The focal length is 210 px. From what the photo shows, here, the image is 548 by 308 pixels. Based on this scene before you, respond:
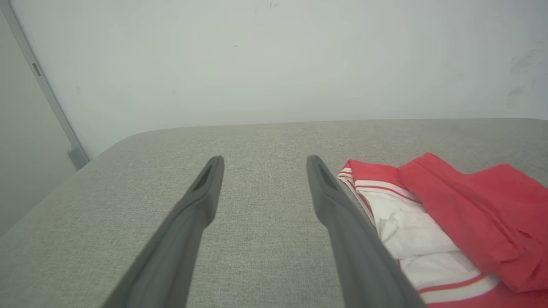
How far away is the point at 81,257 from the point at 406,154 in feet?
1.499

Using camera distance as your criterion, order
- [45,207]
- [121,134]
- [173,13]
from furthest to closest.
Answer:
[121,134], [173,13], [45,207]

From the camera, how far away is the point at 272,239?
222 millimetres

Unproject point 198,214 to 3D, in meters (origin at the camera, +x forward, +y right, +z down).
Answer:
(0.076, -0.028, 0.025)

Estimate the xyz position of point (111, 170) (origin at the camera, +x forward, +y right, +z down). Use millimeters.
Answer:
(361, -288, 43)

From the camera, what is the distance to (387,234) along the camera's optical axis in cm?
19.1

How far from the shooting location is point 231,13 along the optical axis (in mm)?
532

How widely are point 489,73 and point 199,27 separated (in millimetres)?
845

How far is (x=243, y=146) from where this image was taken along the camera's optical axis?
0.393 meters

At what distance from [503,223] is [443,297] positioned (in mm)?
83

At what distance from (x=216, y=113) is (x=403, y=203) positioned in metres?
0.581

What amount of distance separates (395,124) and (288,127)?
23.4 cm

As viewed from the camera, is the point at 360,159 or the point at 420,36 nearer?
the point at 360,159

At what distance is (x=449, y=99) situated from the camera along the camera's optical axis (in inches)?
24.88

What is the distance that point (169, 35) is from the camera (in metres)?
0.559

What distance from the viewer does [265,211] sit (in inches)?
10.02

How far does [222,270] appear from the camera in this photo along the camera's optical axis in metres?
0.198

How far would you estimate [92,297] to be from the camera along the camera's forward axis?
0.181 metres

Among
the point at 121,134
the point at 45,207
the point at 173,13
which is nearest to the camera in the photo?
the point at 45,207

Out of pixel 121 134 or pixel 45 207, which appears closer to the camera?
pixel 45 207

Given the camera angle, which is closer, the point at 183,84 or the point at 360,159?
the point at 360,159

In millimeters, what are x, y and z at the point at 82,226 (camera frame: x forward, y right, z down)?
(251, -242, 101)

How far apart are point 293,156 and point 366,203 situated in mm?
138
